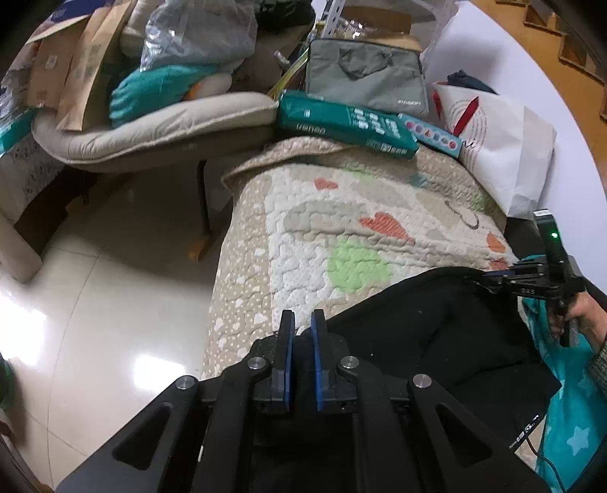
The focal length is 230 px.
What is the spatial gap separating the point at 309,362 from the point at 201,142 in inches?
15.97

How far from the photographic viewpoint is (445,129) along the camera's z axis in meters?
0.555

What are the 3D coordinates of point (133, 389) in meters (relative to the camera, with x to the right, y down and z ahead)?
(-0.404, 0.320, 0.376)

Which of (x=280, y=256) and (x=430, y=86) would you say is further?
(x=430, y=86)

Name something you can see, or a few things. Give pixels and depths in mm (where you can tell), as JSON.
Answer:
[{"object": "cluttered beige chair", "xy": [152, 125], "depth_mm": 309}, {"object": "teal star blanket", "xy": [569, 417]}, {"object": "teal package", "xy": [345, 125], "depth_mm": 434}, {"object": "white paper bag", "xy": [505, 152]}, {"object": "grey bag", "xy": [364, 76], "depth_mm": 552}, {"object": "glossy tile floor", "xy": [114, 284], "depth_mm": 524}]

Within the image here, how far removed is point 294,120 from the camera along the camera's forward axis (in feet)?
1.399

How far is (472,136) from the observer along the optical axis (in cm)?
48.0

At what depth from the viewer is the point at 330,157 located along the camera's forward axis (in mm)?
481

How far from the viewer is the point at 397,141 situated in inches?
17.89

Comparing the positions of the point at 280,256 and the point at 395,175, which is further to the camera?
the point at 395,175

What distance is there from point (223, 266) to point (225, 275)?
0.026 m

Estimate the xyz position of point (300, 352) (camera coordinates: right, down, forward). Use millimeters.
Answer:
(-1, 47, 106)

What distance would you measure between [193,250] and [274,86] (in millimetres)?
536

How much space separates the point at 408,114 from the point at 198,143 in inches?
22.39

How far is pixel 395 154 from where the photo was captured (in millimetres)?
479

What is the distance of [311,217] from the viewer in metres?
0.336

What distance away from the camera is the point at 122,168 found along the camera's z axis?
1.151 feet
